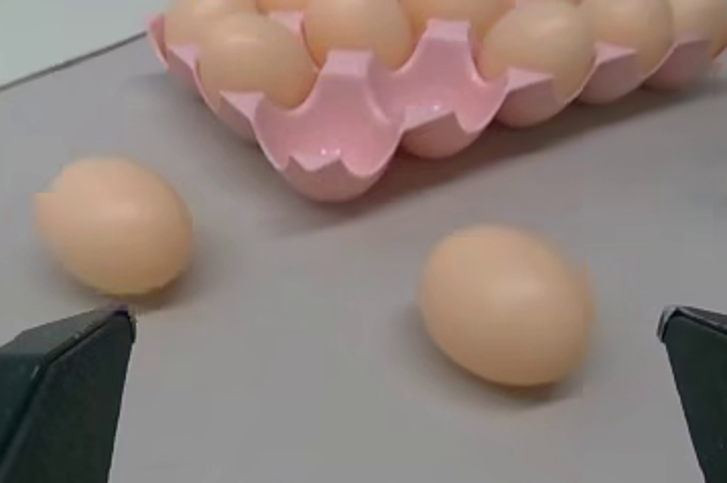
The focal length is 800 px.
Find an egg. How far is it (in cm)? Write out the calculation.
Position in the image: (506, 305)
Edge pixels: (424, 266), (588, 347)
Span in pixels = sqrt((588 - 424)^2 + (347 - 266)^2) = 183 px
Physical span: about 4.7 cm
Distance from the camera = focal length * physical span / span in pixels = 800 * 4.7 / 183 = 20.5 cm
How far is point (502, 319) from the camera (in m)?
0.200
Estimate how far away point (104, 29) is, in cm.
38.4
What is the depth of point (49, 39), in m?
0.374
